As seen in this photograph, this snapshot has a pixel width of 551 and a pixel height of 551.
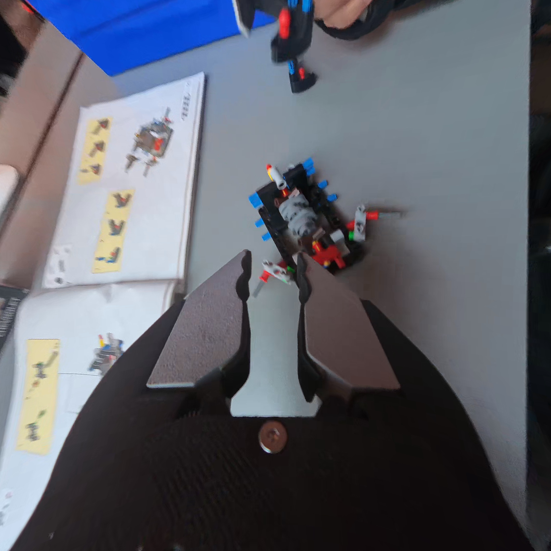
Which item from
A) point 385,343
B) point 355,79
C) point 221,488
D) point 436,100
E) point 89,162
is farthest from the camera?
point 89,162

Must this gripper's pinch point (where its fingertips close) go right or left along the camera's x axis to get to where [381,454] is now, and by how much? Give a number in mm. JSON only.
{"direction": "right", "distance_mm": 22}

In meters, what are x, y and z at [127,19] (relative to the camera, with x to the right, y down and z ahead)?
(-0.177, -0.305, 0.275)

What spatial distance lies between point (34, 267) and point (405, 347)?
1.339 ft

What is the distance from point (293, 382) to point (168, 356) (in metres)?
0.127

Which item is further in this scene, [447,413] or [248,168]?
[248,168]

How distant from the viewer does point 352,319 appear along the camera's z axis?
0.085 m

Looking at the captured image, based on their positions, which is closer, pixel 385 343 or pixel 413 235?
pixel 385 343

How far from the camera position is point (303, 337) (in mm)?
78

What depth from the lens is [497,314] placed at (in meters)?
0.150

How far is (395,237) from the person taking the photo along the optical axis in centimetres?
17.9

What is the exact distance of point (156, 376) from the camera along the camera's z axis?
0.216ft

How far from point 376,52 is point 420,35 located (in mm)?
39

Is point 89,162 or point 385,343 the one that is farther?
point 89,162

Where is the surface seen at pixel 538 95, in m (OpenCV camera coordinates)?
(0.929, -0.634, 0.816)

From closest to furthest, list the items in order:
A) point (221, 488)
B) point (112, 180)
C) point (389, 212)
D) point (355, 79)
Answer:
point (221, 488) → point (389, 212) → point (355, 79) → point (112, 180)

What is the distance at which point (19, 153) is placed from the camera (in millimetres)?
368

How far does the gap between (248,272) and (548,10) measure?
379mm

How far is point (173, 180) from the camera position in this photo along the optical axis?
25.4 cm

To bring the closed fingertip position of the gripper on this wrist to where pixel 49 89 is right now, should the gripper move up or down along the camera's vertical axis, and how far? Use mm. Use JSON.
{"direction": "up", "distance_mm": 299}

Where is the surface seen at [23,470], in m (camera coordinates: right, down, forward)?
(-0.240, 0.186, 0.221)

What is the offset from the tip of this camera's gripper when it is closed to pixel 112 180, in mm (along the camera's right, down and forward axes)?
(-198, -100, 130)

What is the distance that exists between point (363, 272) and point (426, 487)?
0.488 feet

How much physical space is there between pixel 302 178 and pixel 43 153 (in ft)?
1.376

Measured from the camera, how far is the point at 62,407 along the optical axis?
0.728 ft

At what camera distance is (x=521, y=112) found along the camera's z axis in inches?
6.90

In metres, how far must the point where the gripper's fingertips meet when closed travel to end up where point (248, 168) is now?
0.128
